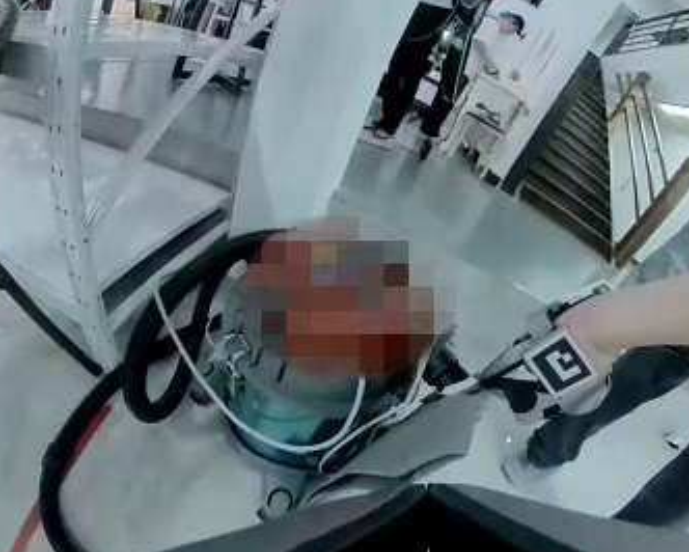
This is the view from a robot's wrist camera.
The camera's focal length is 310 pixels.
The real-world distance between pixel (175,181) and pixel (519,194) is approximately 2.52m.
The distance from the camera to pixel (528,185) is 2.50m.
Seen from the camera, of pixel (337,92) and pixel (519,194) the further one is pixel (519,194).
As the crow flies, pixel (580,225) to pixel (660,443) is 2.16m.
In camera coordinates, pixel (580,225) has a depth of 2.48m.
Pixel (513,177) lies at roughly 2.35m from the camera.
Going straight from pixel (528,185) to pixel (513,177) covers 0.28m.
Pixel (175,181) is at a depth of 0.96m.
